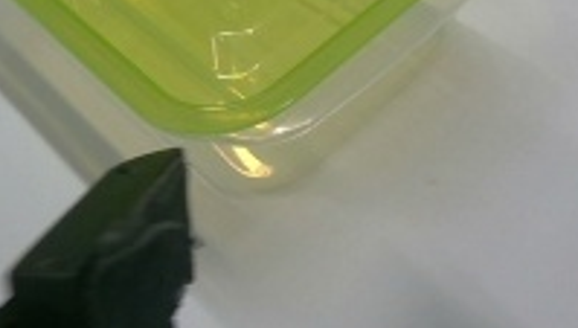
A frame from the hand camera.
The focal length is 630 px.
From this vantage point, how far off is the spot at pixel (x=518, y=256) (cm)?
15.3 cm

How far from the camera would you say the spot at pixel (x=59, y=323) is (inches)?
2.7 in

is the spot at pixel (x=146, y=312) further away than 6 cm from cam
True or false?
True

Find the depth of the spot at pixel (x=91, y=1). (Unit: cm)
22.0 cm

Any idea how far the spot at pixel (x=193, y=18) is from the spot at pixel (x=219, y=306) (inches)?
3.9 in

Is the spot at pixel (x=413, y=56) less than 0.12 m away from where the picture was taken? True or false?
False

